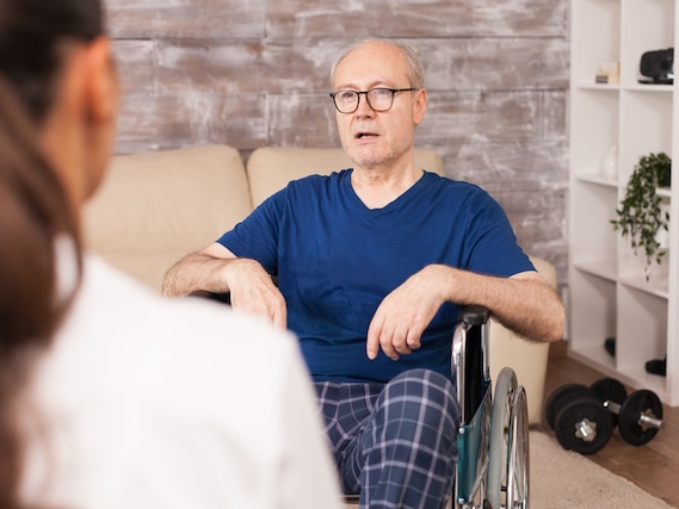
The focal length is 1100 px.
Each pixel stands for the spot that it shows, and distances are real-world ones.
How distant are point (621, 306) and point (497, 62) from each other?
994mm

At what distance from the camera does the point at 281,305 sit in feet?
6.30

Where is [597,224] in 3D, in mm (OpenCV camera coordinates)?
(985, -114, 4192)

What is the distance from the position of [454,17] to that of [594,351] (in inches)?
53.3

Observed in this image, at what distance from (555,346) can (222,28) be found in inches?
67.3

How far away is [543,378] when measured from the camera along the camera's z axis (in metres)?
3.28

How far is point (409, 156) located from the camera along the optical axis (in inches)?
91.9

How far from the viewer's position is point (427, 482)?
1628mm

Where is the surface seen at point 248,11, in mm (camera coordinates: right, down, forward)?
(-310, -831, 3756)

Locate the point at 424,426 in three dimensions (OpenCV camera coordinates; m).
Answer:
(0.13, 0.26, 1.66)

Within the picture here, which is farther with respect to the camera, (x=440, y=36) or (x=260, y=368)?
(x=440, y=36)

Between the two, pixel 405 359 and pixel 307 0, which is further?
pixel 307 0

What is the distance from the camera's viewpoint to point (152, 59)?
3.69m

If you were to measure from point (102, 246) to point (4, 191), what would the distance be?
2.71m

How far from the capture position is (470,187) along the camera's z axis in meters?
2.26

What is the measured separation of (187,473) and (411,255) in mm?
1509

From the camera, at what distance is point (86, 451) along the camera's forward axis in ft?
2.23

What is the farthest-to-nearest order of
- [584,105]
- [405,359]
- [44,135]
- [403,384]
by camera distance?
1. [584,105]
2. [405,359]
3. [403,384]
4. [44,135]

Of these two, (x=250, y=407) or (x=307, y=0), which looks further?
(x=307, y=0)

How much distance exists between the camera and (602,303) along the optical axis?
13.9ft

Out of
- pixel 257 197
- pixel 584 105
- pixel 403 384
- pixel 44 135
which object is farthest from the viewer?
pixel 584 105

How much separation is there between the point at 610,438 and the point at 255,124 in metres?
1.59

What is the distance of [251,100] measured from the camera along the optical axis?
12.5ft
